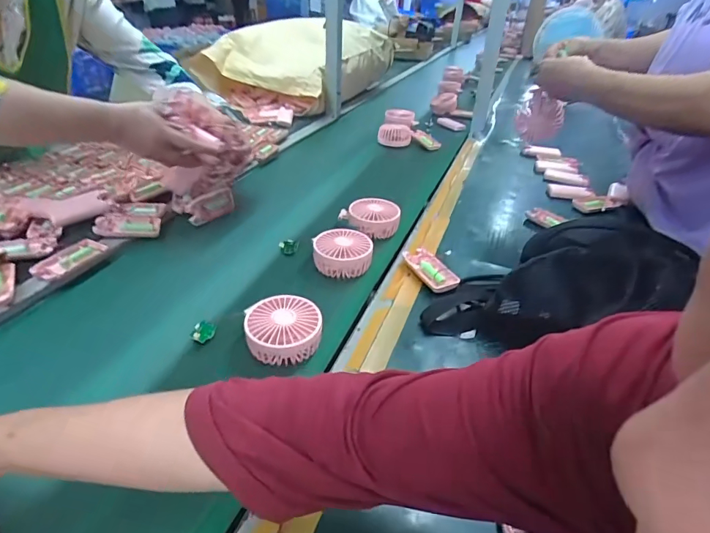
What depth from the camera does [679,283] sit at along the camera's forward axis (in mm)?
467

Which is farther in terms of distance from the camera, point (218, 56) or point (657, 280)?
point (218, 56)

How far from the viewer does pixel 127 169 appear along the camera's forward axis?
84.1 centimetres

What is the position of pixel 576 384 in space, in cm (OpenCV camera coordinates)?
(10.7, 5.7, 20.6)

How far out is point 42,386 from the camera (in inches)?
21.09

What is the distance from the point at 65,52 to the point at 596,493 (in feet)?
3.428

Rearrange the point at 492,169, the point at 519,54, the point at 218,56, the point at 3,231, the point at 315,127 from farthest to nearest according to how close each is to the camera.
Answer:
the point at 519,54 > the point at 218,56 > the point at 315,127 > the point at 492,169 > the point at 3,231

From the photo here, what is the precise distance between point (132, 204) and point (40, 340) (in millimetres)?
273

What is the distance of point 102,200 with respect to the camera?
69.0cm

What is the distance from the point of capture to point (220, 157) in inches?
28.89

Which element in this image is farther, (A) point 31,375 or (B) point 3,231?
(B) point 3,231

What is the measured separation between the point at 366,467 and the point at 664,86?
1.884 feet

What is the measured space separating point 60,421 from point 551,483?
1.062 ft

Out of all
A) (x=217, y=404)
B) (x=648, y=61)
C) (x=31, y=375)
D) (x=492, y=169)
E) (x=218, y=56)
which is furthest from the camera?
(x=218, y=56)

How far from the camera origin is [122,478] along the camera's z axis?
30.9 cm

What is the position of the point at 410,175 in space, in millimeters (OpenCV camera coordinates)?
(127, -210, 981)

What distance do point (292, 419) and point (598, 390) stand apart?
0.600 feet

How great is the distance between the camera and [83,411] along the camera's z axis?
316 millimetres

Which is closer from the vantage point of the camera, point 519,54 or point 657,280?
point 657,280

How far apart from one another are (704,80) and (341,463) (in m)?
0.586

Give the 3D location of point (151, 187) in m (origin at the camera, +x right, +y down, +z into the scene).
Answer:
(-0.360, -0.140, 0.756)

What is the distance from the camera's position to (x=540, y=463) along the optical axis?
0.215m

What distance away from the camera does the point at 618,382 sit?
19.8 centimetres
